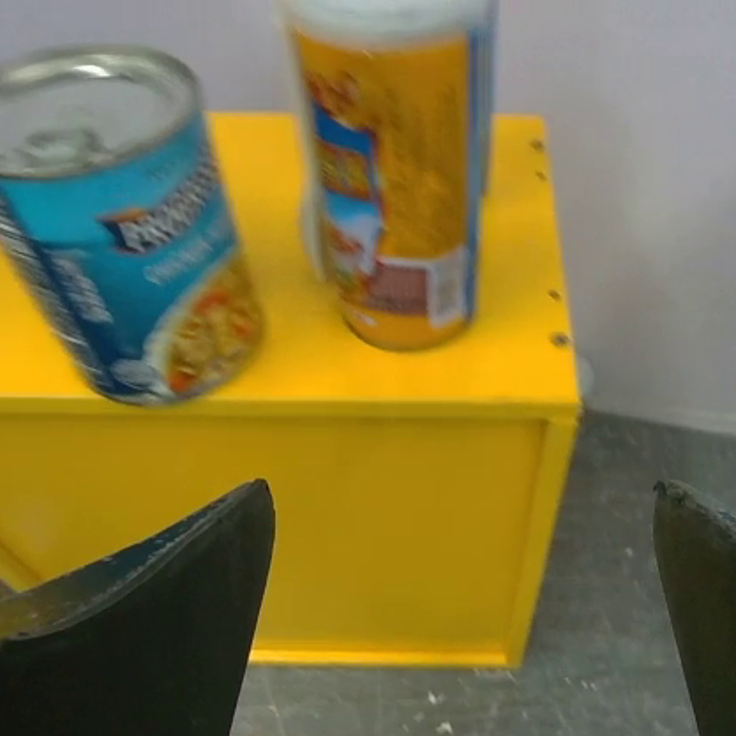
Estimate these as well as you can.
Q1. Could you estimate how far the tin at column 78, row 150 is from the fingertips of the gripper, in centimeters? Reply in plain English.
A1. The tin at column 78, row 150 lies roughly 17.4cm from the fingertips.

